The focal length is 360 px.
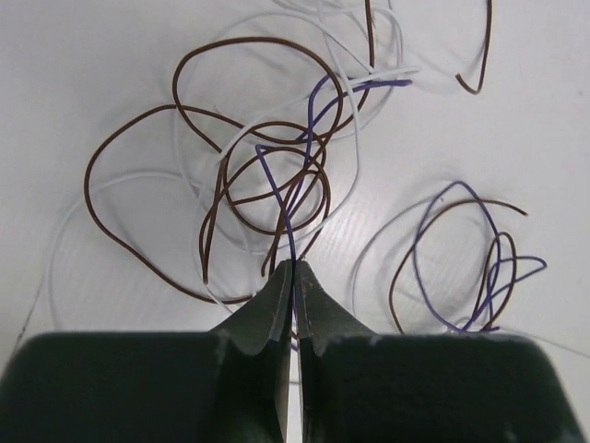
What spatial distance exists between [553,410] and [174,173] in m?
0.16

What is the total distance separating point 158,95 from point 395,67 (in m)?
0.12

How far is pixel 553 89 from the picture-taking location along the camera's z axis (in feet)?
0.66

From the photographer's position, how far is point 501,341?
3.2 cm

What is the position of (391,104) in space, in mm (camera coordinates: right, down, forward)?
(56, -65, 184)

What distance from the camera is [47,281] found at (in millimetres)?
168

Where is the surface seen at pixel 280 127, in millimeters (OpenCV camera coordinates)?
(-1, -50, 175)

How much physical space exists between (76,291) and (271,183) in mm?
105

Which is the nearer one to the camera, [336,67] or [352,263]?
[336,67]

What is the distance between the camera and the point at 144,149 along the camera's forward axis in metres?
0.16

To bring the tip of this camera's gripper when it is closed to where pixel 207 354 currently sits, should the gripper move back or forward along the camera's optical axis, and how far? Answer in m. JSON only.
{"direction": "back", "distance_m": 0.117}

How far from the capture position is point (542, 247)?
22.3 centimetres

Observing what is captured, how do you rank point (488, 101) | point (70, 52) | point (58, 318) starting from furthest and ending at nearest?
point (488, 101) > point (58, 318) > point (70, 52)

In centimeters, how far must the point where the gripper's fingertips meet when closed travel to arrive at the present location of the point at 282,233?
3.9

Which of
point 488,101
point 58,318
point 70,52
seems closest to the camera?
point 70,52

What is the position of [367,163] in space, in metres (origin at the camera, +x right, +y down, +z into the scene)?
(0.044, -0.035, 0.188)

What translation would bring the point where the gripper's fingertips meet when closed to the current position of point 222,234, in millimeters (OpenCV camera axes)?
(-28, -15, 30)

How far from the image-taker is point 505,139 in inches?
7.93

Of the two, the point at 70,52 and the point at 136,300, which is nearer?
the point at 70,52

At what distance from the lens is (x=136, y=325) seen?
0.593 feet

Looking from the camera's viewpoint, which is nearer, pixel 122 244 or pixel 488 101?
pixel 122 244

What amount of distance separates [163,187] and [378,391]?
157 mm

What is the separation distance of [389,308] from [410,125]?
0.10 m

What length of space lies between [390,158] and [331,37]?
67 mm

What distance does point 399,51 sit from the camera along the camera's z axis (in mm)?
179

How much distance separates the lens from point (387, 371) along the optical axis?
30 millimetres

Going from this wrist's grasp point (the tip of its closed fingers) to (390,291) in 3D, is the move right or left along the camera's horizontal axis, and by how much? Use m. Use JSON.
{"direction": "right", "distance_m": 0.064}
